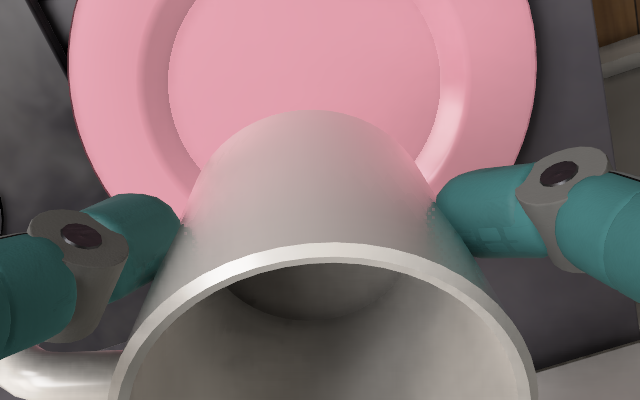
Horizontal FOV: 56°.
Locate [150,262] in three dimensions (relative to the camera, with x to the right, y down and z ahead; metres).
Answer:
(-0.038, 0.014, 0.135)

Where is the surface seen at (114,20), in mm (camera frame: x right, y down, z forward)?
(-108, -95, 315)

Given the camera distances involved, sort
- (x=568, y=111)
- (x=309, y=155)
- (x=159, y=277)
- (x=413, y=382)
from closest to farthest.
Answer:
1. (x=159, y=277)
2. (x=309, y=155)
3. (x=413, y=382)
4. (x=568, y=111)

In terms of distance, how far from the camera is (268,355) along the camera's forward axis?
0.195m

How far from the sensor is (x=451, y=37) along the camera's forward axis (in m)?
0.332

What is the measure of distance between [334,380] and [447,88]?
0.212 meters

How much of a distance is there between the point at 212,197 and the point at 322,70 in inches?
8.49

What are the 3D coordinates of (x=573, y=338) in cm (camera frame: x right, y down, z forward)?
(18.5, 10.1, 43.6)

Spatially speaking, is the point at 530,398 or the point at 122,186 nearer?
the point at 530,398

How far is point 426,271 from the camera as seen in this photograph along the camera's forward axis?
0.104 meters

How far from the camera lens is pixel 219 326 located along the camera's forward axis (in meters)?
0.190

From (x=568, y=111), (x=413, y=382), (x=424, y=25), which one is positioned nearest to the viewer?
(x=413, y=382)

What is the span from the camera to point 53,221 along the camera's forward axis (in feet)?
0.394

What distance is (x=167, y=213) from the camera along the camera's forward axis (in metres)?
0.144

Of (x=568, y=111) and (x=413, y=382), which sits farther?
(x=568, y=111)

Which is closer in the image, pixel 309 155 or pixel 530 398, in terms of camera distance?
pixel 530 398

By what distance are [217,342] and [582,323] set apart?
0.335 metres

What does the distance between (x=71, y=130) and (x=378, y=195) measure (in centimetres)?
26.8

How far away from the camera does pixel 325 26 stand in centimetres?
33.2

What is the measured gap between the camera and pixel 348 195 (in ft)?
0.403

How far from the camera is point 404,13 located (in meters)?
0.331

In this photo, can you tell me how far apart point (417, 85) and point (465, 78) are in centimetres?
2.7

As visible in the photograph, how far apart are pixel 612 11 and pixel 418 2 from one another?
1087mm
